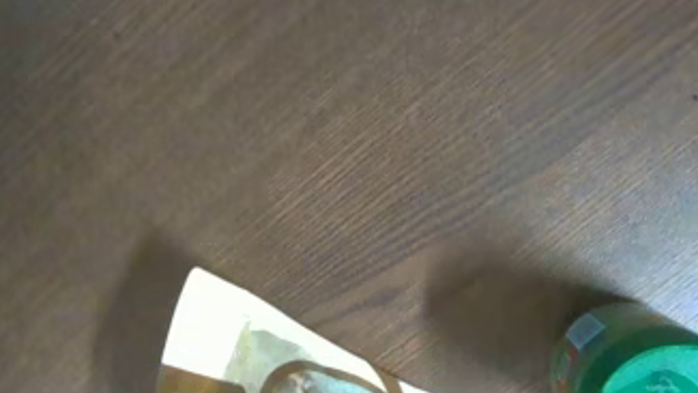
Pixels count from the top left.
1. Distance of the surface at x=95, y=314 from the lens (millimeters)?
about 358 mm
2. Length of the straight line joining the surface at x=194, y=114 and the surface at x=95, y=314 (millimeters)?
about 115 mm
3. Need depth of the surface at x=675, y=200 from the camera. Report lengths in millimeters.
about 326 mm
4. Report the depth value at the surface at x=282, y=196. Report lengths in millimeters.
about 346 mm
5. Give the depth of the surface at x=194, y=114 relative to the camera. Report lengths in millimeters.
about 349 mm
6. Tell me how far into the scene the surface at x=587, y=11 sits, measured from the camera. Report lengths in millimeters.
about 327 mm
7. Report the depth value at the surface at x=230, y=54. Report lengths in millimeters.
about 346 mm
